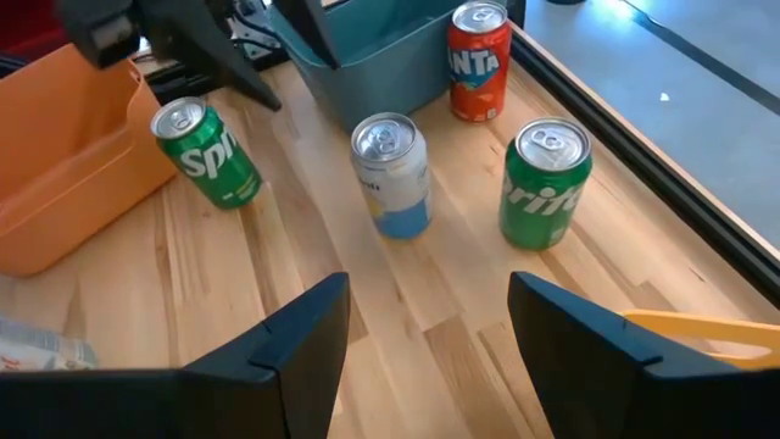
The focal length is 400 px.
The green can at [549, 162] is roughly 6.2 centimetres across.
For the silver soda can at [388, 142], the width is 6.0 centimetres.
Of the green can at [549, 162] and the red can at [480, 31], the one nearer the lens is the green can.
